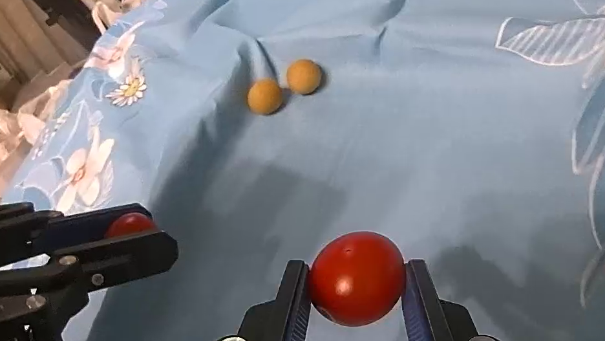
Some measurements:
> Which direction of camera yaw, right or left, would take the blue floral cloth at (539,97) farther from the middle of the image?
left
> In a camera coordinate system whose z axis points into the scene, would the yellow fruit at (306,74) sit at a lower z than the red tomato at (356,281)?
no
